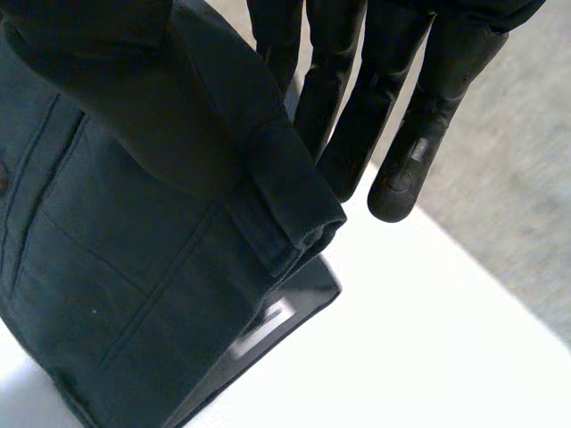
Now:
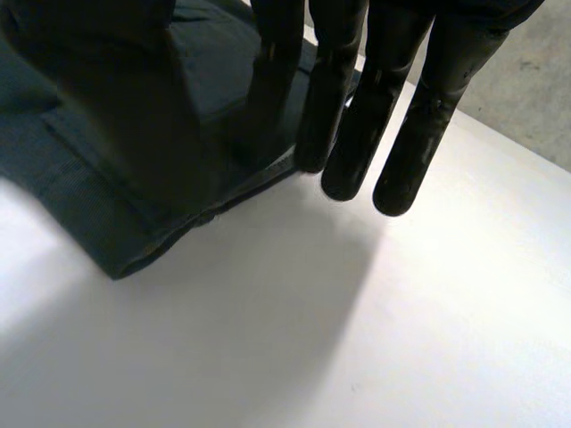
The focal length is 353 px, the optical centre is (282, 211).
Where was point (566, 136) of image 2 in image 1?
[555, 301]
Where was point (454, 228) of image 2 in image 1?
[434, 386]
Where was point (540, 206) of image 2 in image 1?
[517, 369]
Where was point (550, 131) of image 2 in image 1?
[541, 292]
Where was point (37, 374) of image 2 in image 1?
out of view
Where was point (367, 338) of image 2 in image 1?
out of view
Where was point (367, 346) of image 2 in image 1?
out of view
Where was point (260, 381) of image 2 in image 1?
out of view
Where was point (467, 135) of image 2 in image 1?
[466, 280]
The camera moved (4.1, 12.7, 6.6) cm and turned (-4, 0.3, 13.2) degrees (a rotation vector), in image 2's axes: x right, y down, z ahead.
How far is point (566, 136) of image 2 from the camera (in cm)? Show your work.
Same point in image 1: (555, 301)
Lens distortion: small
Without the rotation = (555, 301) rotated by (4, -0.3, -13.2) degrees = (560, 212)
Shift in y = 212 − 136 = 76 px
Pixels from centre = 212 − 211 = 1 px
Depth = (focal length × move down − pixels from centre × move ahead) ÷ shift = (353 × 12.7 − 1 × 6.6) ÷ 76 = (4483.1 − 6.6) ÷ 76 = 4476.5 ÷ 76 = 58.9 cm
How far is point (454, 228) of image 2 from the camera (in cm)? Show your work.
Same point in image 1: (434, 386)
Lens distortion: small
Without the rotation = (434, 386) rotated by (4, -0.3, -13.2) degrees = (460, 319)
Shift in y = 319 − 228 = 91 px
Pixels from centre = 319 − 211 = 108 px
Depth = (focal length × move down − pixels from centre × move ahead) ÷ shift = (353 × 12.7 − 108 × 6.6) ÷ 91 = (4483.1 − 712.8) ÷ 91 = 3770.3 ÷ 91 = 41.4 cm
